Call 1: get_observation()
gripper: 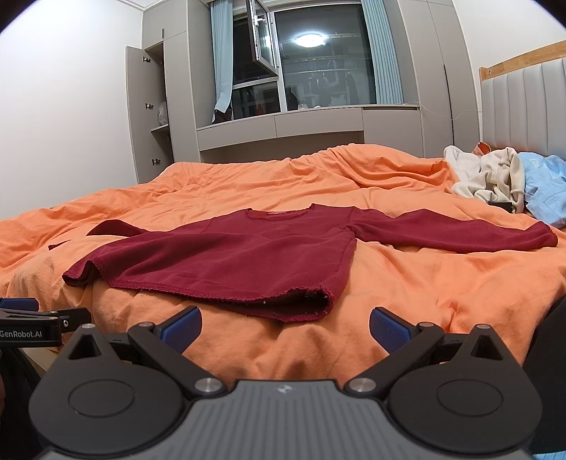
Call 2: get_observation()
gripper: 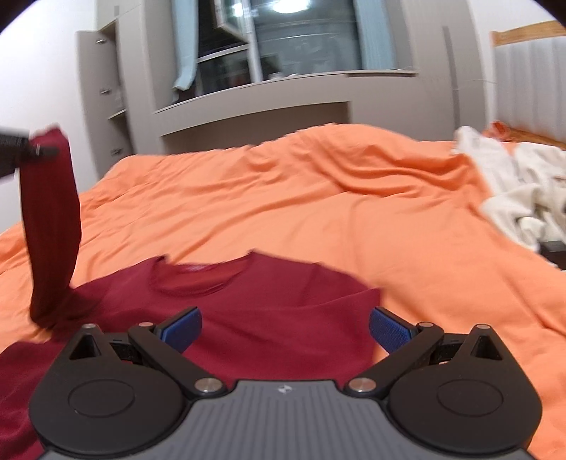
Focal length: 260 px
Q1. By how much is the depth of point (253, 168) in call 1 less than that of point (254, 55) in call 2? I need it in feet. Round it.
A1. 2

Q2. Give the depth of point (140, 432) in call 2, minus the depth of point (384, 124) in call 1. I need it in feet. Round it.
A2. -6

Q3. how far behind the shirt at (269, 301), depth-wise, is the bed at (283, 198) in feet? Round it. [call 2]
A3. 1

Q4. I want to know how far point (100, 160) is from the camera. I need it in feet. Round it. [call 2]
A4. 6

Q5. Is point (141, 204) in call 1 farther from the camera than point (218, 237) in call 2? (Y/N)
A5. Y

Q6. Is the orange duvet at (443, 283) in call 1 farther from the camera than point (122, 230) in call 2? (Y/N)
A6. N

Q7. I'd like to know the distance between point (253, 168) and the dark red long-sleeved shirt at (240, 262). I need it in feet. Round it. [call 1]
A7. 4

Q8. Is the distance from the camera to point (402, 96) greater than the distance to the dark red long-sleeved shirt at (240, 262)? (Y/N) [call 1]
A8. Y

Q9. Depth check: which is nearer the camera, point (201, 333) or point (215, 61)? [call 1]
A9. point (201, 333)

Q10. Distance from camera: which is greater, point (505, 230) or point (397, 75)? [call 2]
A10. point (397, 75)

